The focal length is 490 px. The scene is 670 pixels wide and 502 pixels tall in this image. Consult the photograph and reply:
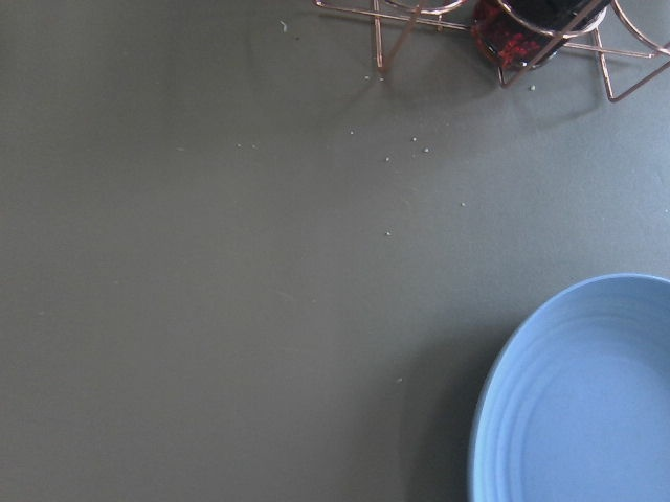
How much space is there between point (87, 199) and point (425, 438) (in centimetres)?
21.8

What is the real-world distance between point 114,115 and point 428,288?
7.88 inches

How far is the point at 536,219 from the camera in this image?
317 mm

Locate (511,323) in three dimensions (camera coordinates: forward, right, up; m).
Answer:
(0.294, 0.106, -0.042)

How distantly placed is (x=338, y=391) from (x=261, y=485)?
59mm

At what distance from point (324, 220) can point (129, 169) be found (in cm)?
10.8

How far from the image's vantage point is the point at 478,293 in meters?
0.293

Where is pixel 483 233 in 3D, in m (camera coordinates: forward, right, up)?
(0.304, 0.092, 0.013)

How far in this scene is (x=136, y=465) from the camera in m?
0.226

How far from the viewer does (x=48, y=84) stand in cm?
26.0

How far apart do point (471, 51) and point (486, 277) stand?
16.1cm

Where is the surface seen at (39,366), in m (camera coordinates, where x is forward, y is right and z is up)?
(0.226, -0.138, -0.053)

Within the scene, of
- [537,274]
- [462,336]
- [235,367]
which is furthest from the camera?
[537,274]

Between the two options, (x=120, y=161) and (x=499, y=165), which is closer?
(x=120, y=161)

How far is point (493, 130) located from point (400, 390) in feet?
0.600

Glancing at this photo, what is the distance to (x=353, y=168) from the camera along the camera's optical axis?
29.3 centimetres

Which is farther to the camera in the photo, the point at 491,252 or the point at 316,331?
the point at 491,252

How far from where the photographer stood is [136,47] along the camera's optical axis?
0.278 meters

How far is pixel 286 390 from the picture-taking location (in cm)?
25.2

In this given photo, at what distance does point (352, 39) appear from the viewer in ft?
1.037

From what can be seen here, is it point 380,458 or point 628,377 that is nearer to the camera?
point 380,458

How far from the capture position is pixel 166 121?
271 mm

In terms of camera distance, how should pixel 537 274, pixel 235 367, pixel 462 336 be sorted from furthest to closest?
pixel 537 274, pixel 462 336, pixel 235 367
